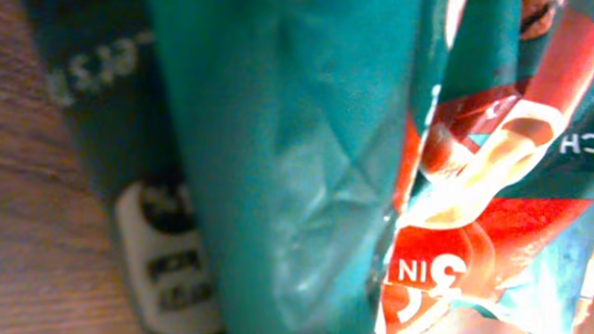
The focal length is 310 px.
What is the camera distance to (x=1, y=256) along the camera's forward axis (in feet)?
0.245

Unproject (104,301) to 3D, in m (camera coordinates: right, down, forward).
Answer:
(-0.057, 0.040, 0.091)

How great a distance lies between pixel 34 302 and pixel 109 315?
19 millimetres

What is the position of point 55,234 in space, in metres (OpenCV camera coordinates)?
(-0.063, 0.018, 0.080)

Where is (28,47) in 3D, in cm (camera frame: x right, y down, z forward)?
(-6.2, -2.7, 7.0)

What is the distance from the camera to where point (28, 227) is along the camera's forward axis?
0.252 feet

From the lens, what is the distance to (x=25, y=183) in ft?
0.245

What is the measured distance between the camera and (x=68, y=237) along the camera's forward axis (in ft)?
0.270

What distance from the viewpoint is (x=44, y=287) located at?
8.1 centimetres

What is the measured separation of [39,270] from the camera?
0.262ft

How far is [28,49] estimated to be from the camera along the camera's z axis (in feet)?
0.231

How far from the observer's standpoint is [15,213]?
7.5 cm

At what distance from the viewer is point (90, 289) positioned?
8.8cm
